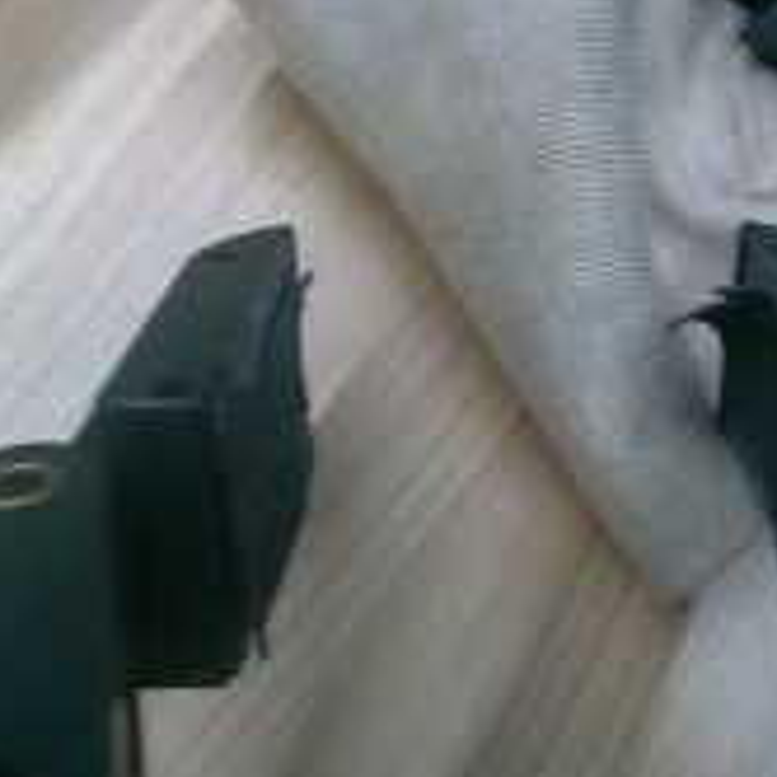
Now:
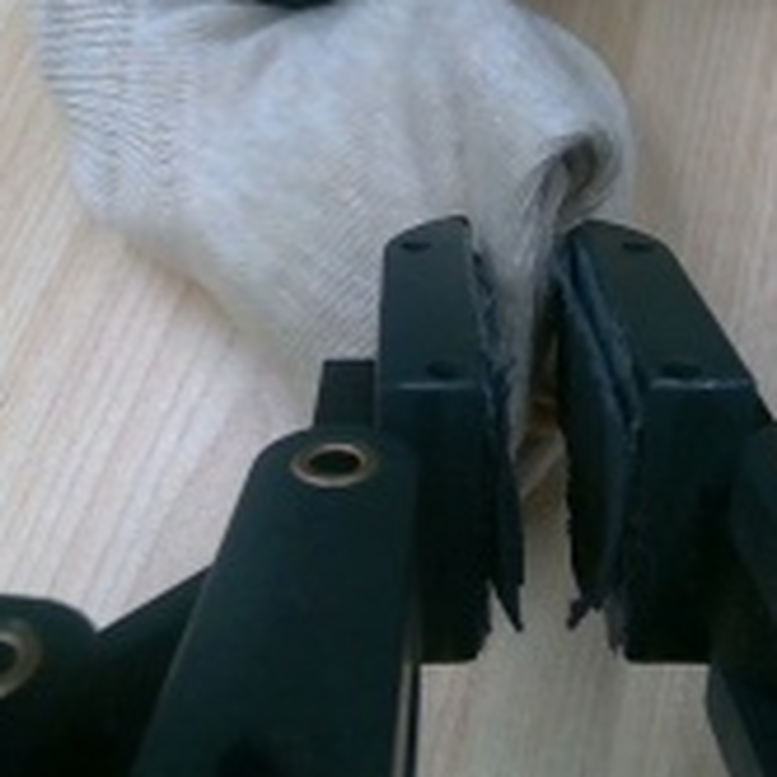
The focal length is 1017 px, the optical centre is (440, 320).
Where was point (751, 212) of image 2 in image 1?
out of view
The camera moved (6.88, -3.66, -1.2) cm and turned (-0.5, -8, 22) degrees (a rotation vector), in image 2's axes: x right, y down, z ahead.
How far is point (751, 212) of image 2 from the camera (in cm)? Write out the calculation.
Same point in image 1: out of view, so can't triangulate
Estimated depth ≈ 13.2 cm
